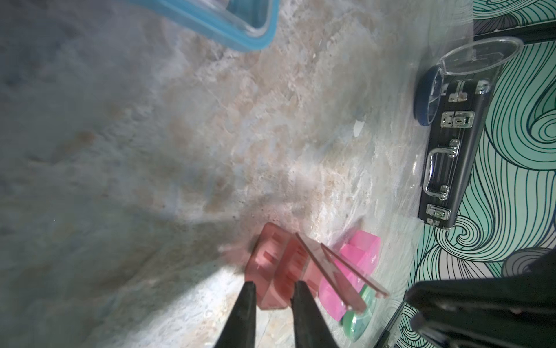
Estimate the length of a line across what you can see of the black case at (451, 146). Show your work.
Actual span ~ 28.5 cm
Edge pixels: (430, 224), (470, 80)
Apparent span = sqrt((470 - 430)**2 + (224 - 80)**2) = 149 px
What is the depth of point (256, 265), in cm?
11.1
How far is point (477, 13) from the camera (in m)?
0.464
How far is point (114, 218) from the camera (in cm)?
6.8
